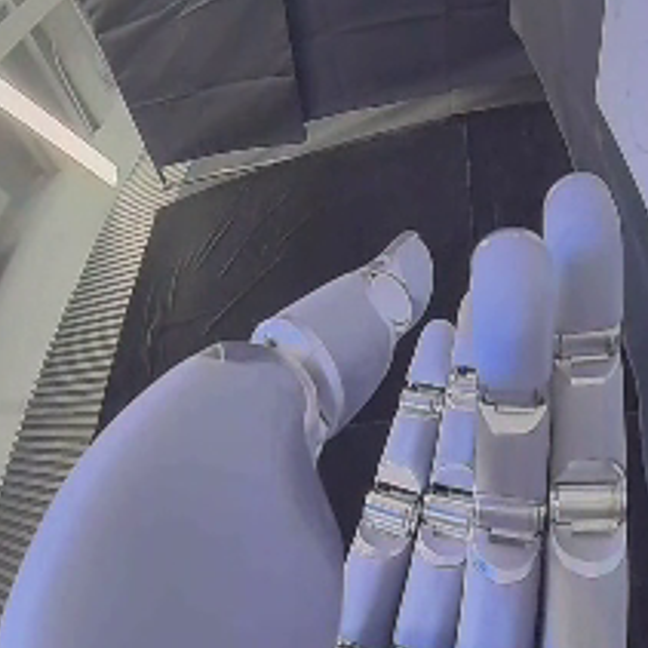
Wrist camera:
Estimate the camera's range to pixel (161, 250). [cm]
The depth is 149.3 cm.
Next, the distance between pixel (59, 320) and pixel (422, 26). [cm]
Close to 166.2 cm.
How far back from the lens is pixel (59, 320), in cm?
163.2 cm.
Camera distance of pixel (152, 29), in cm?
Around 112.6 cm.
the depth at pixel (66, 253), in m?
It's roughly 1.848 m from the lens.
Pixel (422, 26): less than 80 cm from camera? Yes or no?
no
